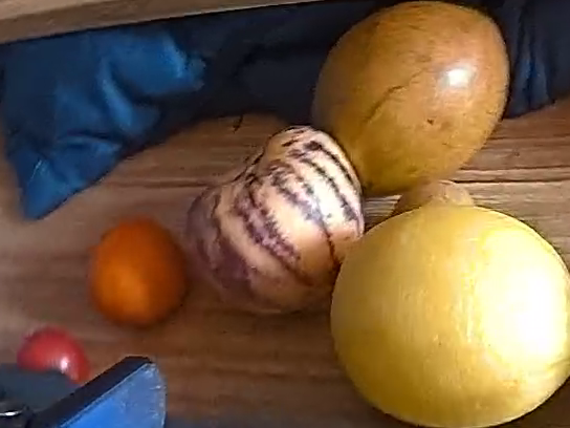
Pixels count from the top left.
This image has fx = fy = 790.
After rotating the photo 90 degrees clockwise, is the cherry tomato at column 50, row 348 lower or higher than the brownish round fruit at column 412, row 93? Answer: higher
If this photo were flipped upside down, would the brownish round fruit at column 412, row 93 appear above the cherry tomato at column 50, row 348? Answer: no
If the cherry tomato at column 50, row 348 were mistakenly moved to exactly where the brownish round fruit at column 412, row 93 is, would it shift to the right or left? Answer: right
